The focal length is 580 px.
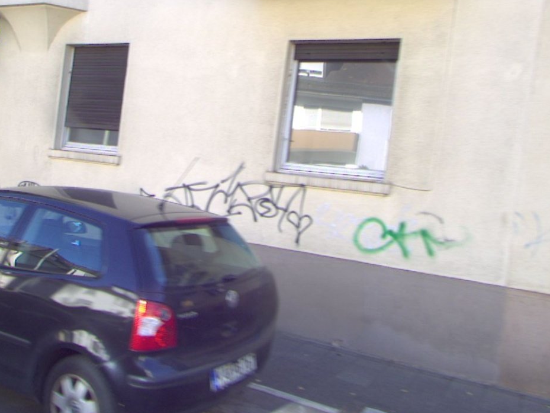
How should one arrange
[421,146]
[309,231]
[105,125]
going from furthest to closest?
[105,125] > [309,231] > [421,146]

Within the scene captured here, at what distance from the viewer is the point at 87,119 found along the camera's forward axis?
27.1ft

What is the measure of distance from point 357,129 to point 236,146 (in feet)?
14.8

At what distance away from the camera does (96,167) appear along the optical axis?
26.4ft

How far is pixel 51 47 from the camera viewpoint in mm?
8434

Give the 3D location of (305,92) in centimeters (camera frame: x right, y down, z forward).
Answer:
(50, -195, 1058)

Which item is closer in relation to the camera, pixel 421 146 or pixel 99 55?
pixel 421 146

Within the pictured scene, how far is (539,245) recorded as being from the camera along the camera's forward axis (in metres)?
5.96

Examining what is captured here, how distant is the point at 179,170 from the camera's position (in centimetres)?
752

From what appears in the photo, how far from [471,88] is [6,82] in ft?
22.2

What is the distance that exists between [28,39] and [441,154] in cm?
625

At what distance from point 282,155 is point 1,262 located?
3.67m

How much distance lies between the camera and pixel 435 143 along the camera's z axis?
632 cm

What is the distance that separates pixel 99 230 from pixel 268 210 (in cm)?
368

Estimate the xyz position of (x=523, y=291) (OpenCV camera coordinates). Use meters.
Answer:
(2.34, 0.79, 5.97)

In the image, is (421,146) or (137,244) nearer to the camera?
(137,244)

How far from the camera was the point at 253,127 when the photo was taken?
713 cm

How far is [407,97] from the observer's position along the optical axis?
645 cm

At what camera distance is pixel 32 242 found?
3.80 meters

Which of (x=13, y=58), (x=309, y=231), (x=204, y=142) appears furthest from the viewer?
(x=13, y=58)

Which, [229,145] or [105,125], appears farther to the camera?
[105,125]

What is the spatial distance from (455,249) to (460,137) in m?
1.09

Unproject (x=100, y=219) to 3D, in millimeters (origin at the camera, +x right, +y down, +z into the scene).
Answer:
(-1089, 77, 3537)
